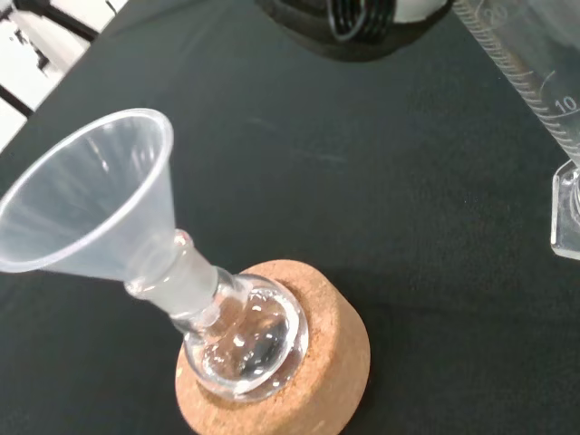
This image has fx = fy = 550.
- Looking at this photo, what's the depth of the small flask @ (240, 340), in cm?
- about 20.9 centimeters
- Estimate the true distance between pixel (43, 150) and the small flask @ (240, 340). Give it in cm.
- about 45.3 centimeters
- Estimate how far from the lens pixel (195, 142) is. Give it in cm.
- about 42.5 centimeters
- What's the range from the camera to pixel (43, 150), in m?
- about 0.576 meters
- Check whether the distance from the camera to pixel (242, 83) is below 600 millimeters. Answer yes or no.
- yes
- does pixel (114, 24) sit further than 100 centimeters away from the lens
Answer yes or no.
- no
